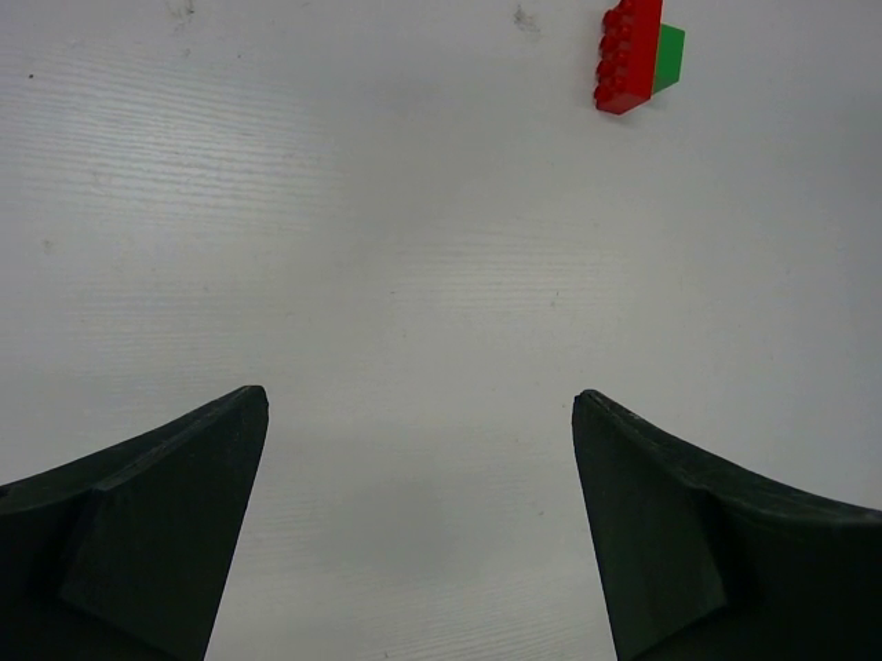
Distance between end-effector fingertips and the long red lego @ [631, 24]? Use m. Approximately 0.29 metres
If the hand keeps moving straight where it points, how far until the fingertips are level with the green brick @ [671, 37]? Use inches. Approximately 11 inches
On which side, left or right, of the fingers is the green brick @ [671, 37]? Right
